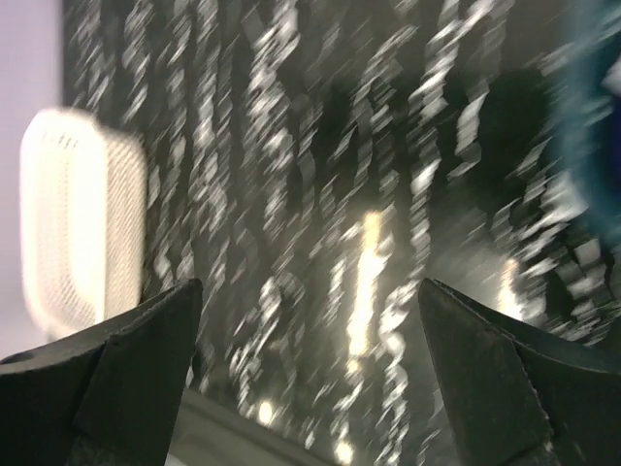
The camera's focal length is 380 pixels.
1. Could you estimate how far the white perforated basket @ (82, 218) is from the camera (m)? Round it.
About 0.69 m
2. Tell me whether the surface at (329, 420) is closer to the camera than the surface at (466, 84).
No
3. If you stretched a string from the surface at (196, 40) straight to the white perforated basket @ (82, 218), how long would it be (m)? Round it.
About 0.38 m
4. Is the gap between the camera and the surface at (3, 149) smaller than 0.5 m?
No
